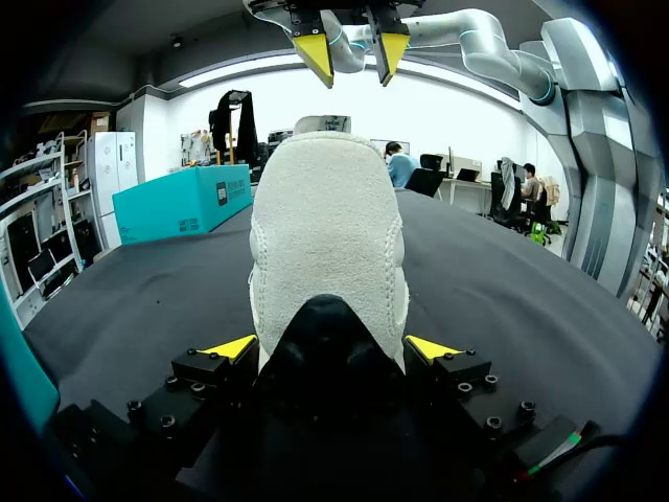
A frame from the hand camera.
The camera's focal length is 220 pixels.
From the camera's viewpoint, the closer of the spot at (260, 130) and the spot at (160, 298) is the spot at (160, 298).
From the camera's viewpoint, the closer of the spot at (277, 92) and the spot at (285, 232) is the spot at (285, 232).
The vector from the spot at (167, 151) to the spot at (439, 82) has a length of 4.7 meters.
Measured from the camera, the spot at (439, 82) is 2.5 meters away.
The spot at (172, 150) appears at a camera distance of 2.7 meters.
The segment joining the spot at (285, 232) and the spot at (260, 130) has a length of 3.4 meters.
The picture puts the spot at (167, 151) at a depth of 2.6 meters.
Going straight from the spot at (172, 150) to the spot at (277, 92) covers 2.0 meters.
